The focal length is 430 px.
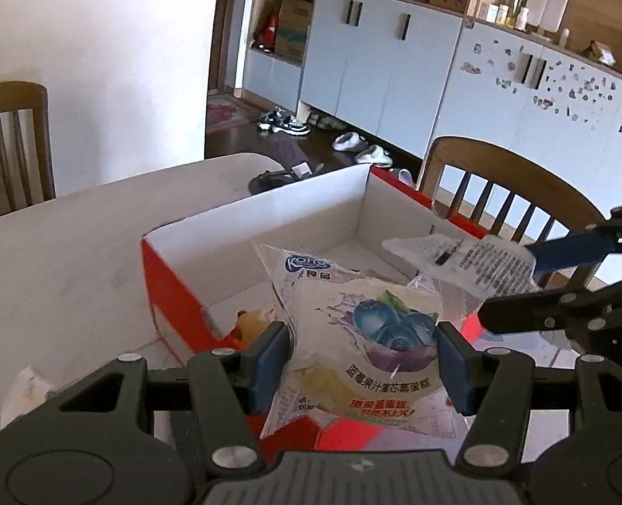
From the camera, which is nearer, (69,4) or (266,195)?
(266,195)

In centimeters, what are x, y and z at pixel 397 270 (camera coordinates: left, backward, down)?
(-10.2, -50.3, 2.2)

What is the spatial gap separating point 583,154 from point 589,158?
0.030 meters

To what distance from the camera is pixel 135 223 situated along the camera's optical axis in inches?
20.06

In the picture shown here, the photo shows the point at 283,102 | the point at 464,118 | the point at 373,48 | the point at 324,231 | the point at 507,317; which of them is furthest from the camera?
the point at 283,102

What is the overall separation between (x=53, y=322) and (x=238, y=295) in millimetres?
197

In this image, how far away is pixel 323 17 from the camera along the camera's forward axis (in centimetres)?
231.0

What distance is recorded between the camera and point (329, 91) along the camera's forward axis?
249.4cm

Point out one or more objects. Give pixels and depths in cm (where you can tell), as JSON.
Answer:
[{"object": "red box", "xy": [165, 281], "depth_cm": 30.8}, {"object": "pale round table", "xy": [22, 259], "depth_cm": 42.1}, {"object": "foil packet", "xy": [463, 261], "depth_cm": 20.4}, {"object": "clear blueberry cake packet", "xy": [366, 333]}]

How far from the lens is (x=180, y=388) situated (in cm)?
9.5

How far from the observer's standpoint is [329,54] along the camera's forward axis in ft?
7.822

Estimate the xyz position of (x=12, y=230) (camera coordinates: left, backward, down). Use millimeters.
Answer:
(385, -453, -21)

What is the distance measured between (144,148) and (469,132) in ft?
4.884

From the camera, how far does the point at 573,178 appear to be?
5.372ft

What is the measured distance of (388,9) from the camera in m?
1.997

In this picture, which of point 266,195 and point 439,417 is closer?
point 439,417

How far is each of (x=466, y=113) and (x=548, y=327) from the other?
200.6cm

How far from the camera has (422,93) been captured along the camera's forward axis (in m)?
2.052
